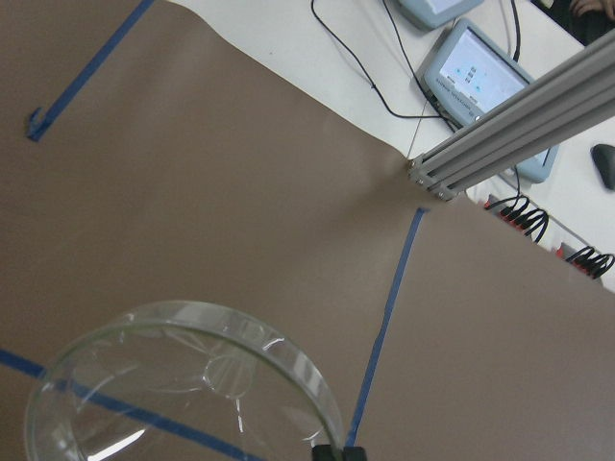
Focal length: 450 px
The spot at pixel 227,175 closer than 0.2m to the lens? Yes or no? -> no
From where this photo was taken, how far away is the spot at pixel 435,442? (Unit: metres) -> 0.484m
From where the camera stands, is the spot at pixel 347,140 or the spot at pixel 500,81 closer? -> the spot at pixel 347,140
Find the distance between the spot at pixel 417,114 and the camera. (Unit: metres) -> 0.761m
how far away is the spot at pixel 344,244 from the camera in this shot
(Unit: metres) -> 0.507m
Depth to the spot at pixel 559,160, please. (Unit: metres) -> 0.883m
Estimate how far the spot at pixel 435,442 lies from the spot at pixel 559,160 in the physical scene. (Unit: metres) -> 0.653m
